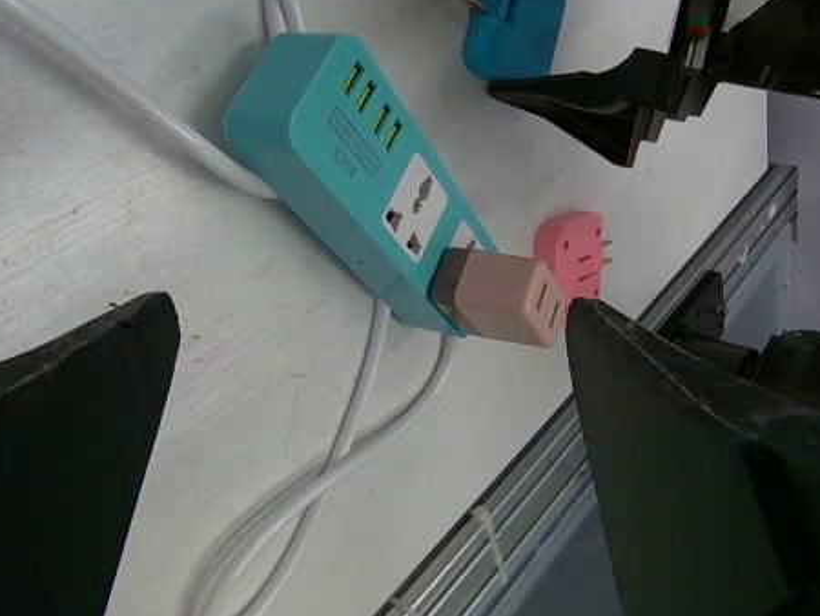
(1) Is the pink plug @ (576,248) closest to the right or left edge of the photo?
Solution: Right.
(2) Which direction, right or left, would the pink plug @ (576,248) need to go to end up on the other side of the teal strip @ (345,154) as seen by the camera?
Solution: Left.
(3) To pass between the teal strip @ (345,154) and the beige adapter @ (500,299) without going around either, which side of the teal strip @ (345,154) should the fingers skim past, left or right?
Solution: Right.
(4) Looking through the wrist camera, on which side of the gripper would you not find the beige adapter @ (500,299): left or right?
Solution: Left.
